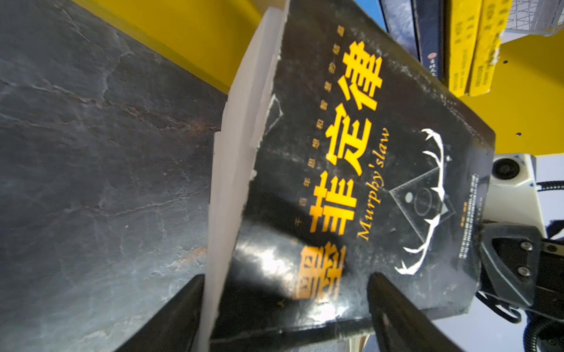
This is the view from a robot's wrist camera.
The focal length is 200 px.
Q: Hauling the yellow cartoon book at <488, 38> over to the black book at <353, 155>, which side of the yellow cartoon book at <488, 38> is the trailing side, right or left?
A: right
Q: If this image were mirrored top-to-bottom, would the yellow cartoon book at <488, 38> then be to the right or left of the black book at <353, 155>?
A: right
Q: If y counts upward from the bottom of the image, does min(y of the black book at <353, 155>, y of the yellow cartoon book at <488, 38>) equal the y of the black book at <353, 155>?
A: yes
